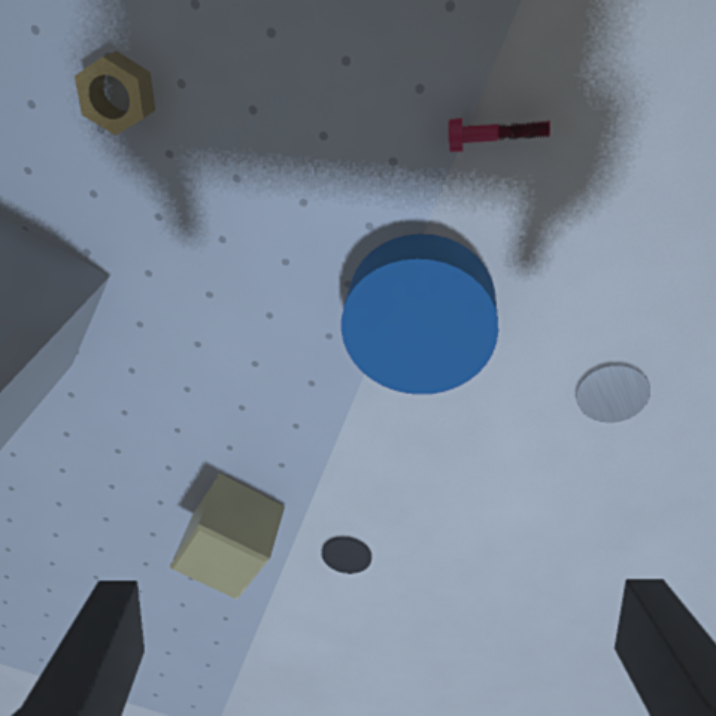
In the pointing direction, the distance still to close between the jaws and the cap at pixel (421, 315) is 10 centimetres.
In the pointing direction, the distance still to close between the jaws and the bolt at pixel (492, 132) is 9 centimetres.
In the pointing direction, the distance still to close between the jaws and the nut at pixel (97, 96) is 11 centimetres.
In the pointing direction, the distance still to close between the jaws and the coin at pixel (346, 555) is 15 centimetres.
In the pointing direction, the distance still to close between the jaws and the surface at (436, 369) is 10 centimetres.
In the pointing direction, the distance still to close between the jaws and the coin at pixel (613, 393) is 11 centimetres.
